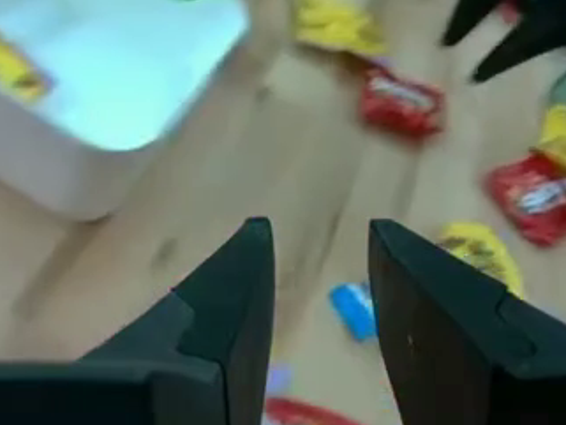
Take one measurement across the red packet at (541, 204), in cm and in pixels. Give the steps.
True span ≈ 6.6 cm
Edge pixels: (512, 164), (564, 235)
Span in pixels = √((564 − 512)² + (235 − 164)²) = 88 px
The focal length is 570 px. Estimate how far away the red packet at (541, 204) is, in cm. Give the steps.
Distance from the camera = focal length × true span / span in pixels = 570 × 6.6 / 88 = 42.8 cm
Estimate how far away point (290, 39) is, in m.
0.453
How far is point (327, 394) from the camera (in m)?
0.294
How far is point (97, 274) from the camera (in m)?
0.284
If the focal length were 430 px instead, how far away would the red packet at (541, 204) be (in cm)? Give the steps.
Distance from the camera = focal length × true span / span in pixels = 430 × 6.6 / 88 = 32.2 cm
